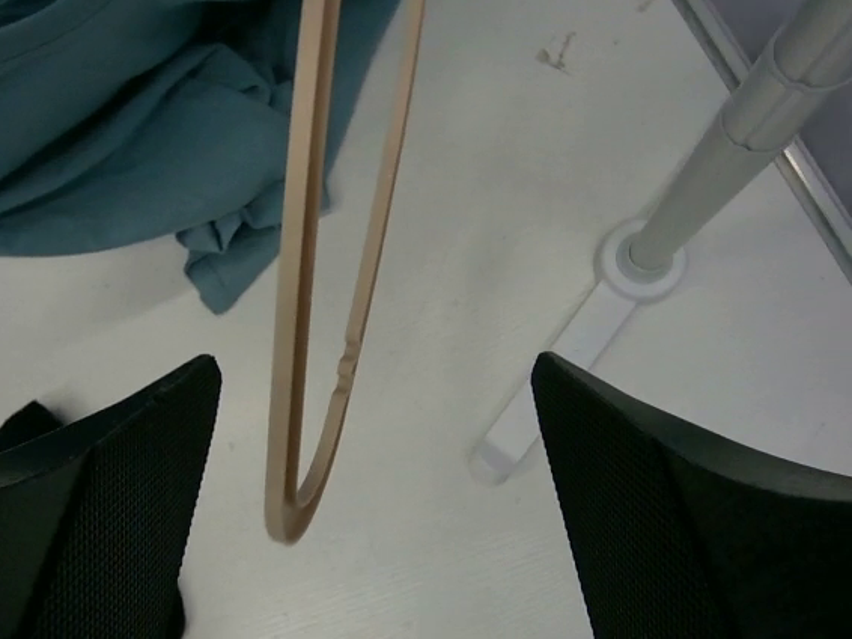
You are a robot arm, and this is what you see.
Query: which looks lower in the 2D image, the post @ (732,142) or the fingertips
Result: The fingertips.
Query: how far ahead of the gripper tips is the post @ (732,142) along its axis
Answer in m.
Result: 0.074 m.
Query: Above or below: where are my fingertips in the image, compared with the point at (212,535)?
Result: Above.
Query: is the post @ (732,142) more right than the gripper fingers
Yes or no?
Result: Yes.
